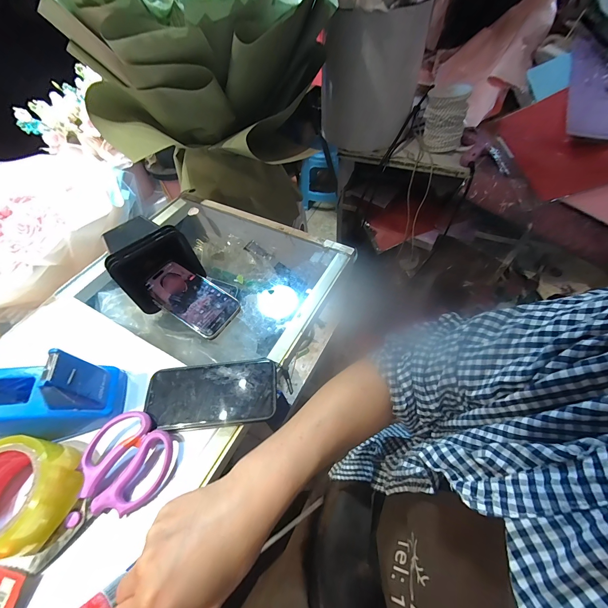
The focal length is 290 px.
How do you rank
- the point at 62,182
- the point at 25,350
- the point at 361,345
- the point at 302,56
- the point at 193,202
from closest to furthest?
the point at 25,350 < the point at 302,56 < the point at 193,202 < the point at 62,182 < the point at 361,345

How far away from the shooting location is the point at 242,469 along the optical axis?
23.0cm

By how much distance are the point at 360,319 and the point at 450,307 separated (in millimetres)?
300

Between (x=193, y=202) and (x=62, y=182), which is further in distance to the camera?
(x=62, y=182)

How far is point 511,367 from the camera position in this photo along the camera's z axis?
0.21 meters

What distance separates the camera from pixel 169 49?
39.4 centimetres

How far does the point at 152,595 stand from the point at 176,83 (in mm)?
586

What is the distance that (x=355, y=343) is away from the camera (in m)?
1.08

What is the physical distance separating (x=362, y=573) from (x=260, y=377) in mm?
323

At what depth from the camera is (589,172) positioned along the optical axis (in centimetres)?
59.3

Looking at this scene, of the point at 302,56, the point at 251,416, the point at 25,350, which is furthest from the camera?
the point at 302,56

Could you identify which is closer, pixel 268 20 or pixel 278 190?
pixel 268 20

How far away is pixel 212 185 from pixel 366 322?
67.4 cm

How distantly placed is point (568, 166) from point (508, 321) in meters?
0.61

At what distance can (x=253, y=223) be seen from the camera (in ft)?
1.83

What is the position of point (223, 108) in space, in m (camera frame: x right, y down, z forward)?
(-0.140, -0.343, 0.503)

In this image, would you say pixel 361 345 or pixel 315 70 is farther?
pixel 361 345

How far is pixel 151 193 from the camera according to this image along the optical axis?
1.40 metres

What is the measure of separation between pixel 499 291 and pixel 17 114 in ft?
5.54

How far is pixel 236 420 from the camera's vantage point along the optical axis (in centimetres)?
33.5

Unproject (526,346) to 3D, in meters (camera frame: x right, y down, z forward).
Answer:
(0.165, 0.032, 0.213)

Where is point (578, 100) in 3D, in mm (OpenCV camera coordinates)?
(579, -429, 605)

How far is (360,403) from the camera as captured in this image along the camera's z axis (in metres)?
0.28
